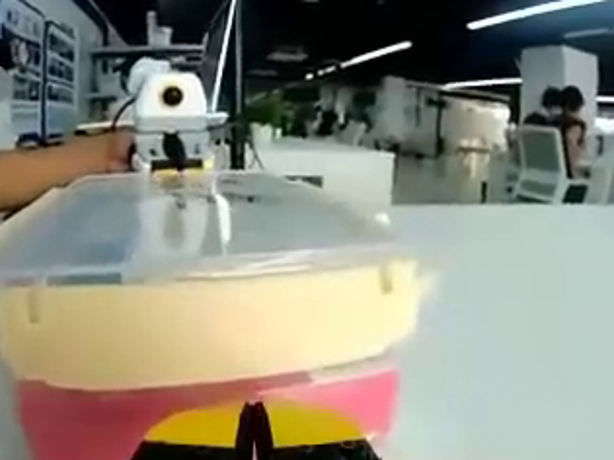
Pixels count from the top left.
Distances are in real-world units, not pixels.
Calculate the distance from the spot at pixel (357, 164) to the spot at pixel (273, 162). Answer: About 0.43 m apart.
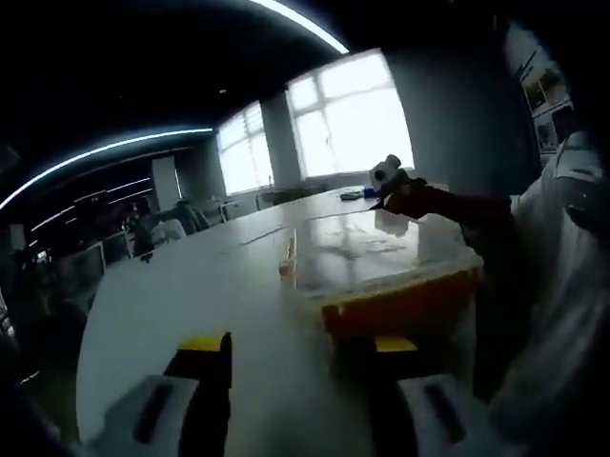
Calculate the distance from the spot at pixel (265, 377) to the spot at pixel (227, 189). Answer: About 5.11 m apart.
